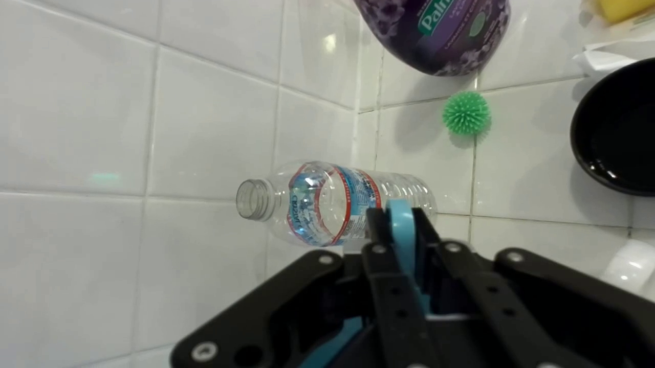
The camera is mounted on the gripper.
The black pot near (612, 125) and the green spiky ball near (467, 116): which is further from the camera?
the green spiky ball
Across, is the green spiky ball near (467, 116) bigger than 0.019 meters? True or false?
true
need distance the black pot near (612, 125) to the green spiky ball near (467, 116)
about 100 millimeters
